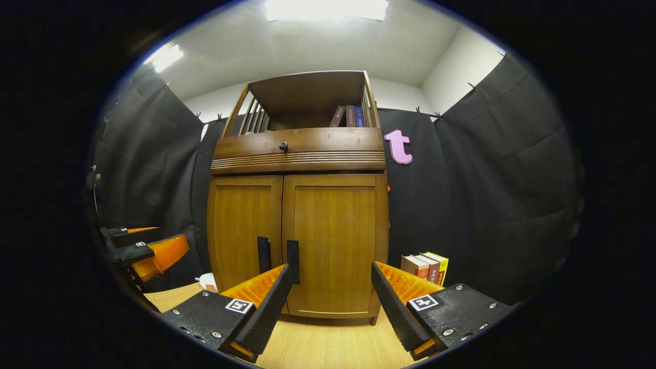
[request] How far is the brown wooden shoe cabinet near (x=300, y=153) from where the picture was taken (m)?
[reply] Approximately 0.476 m.
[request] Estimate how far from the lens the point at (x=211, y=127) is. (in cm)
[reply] The depth is 108.4 cm.
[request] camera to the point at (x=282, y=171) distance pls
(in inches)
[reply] Close to 18.9 in.
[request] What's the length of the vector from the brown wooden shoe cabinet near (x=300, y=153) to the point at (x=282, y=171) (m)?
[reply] It comes to 0.083 m.
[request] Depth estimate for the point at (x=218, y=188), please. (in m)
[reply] Maybe 0.474 m.
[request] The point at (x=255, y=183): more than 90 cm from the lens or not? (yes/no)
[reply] no
